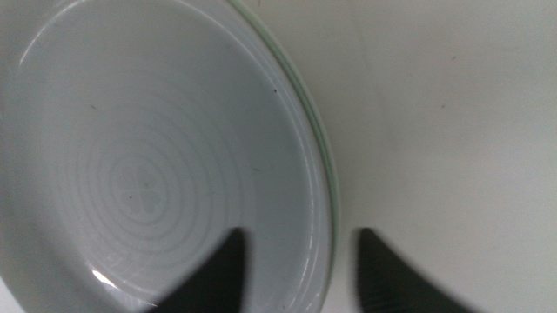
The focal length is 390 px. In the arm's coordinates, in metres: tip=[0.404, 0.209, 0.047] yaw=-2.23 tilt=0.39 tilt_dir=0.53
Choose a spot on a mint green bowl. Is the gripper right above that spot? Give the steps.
Mint green bowl: pixel (324, 165)
Where the gripper would land: (328, 221)
Offset right in the image ~ -0.002 m
Offset up in the image ~ 0.022 m
Image right, in the arm's axes = (cos(yaw), sin(yaw)) = (cos(-2.23), sin(-2.23)) = (-0.612, -0.790)
Image up, in the arm's axes = (-sin(yaw), cos(yaw)) = (0.790, -0.612)
Move = offset right * image right + offset up * image up = -0.002 * (-0.612, -0.790) + 0.022 * (0.790, -0.612) = (0.019, -0.012) m
Goal = tip + move = (0.404, 0.209) + (0.019, -0.012) = (0.423, 0.197) m
Distance to move = sqrt(0.019**2 + (-0.012)**2) = 0.022 m
Lined up (within 0.02 m)? 0.022 >= 0.02, so no
